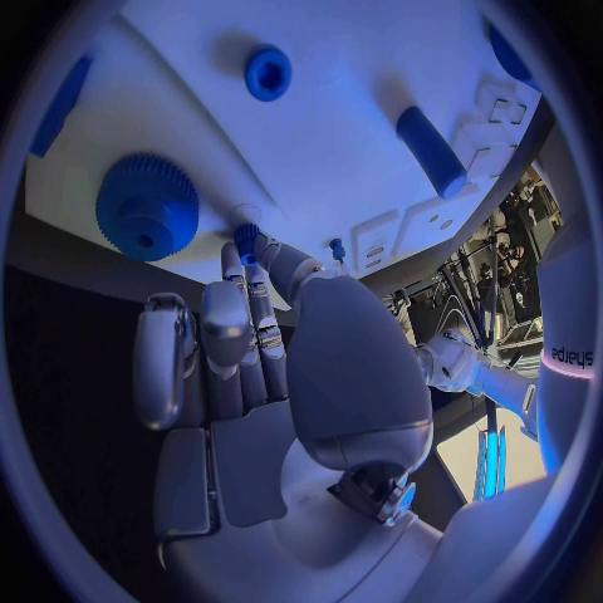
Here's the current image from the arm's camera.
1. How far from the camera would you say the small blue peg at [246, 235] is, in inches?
4.5in
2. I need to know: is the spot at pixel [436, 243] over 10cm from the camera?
yes
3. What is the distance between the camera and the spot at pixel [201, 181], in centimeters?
7.4cm
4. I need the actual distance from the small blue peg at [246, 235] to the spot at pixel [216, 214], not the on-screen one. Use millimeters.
25mm
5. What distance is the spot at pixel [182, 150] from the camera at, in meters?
0.056m
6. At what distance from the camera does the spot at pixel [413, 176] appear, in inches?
4.2in
